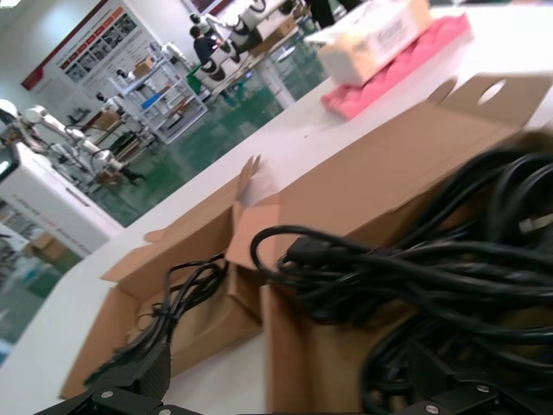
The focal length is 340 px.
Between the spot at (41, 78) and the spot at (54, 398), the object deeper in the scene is the spot at (41, 78).
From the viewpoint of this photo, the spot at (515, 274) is 182 millimetres away.
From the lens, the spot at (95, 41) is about 5865 millimetres away.
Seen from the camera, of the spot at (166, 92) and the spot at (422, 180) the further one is the spot at (166, 92).
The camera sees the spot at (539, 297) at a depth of 168 millimetres.
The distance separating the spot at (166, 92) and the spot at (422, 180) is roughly 6460 millimetres.
